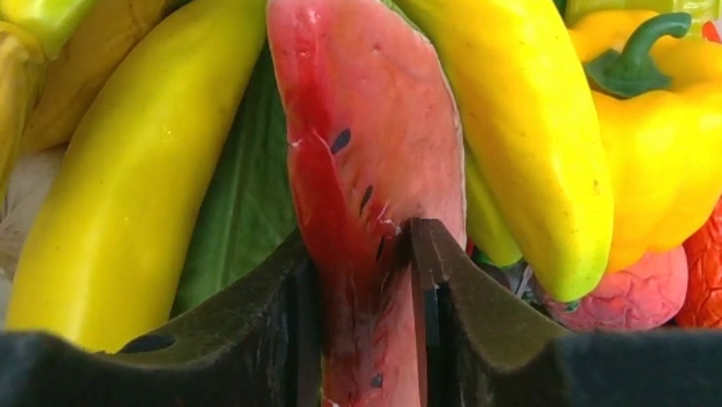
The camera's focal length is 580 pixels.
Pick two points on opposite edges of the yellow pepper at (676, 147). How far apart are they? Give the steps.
Actual size ≈ 7.3 cm
Edge pixels: (656, 14), (689, 233)
Size in pixels = √((689 − 656)² + (233 − 14)²) = 221 px
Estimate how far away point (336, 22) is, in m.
0.099
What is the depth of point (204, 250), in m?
0.145
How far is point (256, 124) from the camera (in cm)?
14.8
